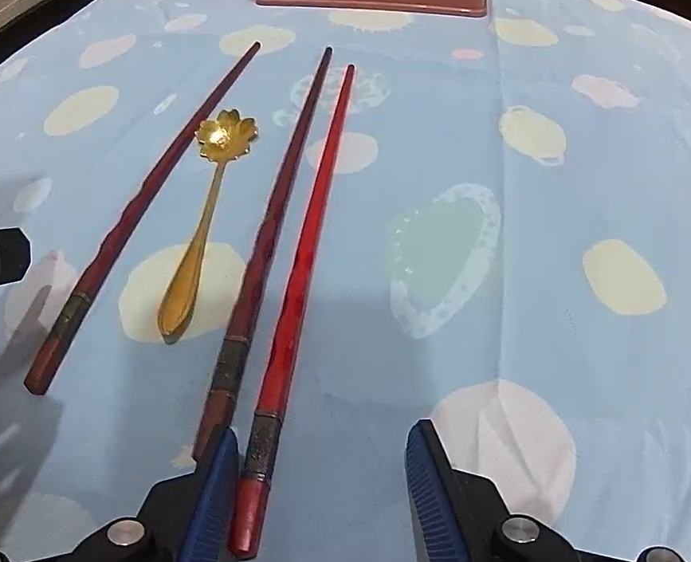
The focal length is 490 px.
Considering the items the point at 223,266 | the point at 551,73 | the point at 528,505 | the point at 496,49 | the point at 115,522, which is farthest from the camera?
the point at 496,49

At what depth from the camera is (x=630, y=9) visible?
0.370 meters

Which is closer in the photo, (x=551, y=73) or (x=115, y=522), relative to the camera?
(x=115, y=522)

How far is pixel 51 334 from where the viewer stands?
153 millimetres

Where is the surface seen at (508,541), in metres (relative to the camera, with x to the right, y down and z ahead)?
(0.028, 0.043, 0.071)

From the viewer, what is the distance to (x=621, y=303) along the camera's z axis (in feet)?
0.499

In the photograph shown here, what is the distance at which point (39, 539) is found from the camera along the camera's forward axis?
10.9 cm

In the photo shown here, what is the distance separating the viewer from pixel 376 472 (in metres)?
0.122

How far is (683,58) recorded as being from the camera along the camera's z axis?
0.301 meters

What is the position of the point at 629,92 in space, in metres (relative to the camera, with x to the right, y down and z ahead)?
(0.172, -0.117, 0.249)

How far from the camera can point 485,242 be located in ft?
0.564

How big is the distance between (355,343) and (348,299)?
0.055 ft

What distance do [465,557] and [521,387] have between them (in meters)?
0.073

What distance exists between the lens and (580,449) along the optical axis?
122 millimetres

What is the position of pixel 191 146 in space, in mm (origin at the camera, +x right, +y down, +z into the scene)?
(-72, -64, 220)

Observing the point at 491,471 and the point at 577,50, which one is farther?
the point at 577,50

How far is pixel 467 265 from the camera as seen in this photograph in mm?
165

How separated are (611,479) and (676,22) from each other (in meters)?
0.484

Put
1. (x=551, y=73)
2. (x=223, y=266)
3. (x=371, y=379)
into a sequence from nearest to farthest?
(x=371, y=379) → (x=223, y=266) → (x=551, y=73)

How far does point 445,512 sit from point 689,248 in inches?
6.31

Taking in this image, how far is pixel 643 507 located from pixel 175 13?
0.433 metres

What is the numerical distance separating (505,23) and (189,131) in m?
0.241

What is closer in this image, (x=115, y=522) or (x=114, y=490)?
(x=115, y=522)
